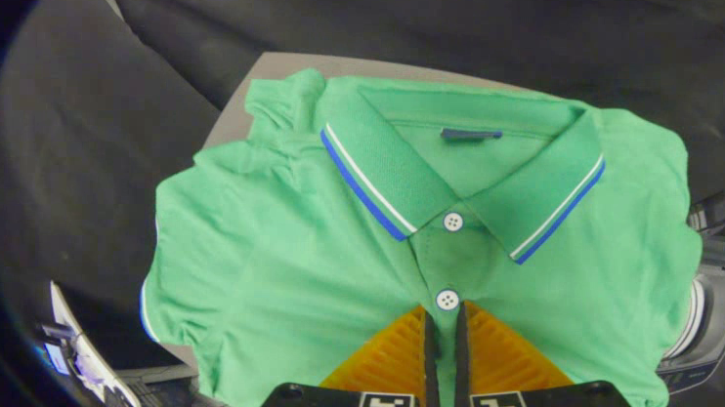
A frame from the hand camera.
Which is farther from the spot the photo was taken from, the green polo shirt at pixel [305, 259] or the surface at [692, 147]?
The surface at [692, 147].

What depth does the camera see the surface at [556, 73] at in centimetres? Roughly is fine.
53 cm.

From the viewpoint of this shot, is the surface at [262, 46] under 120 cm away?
Yes.

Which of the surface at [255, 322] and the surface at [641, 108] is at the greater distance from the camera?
The surface at [641, 108].

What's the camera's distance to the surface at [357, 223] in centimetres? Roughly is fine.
17 cm.

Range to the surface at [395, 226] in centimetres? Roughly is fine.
16 cm.

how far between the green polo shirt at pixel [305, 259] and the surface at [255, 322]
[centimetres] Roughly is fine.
6 cm.

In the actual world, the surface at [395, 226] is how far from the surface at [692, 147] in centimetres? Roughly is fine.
102 cm.

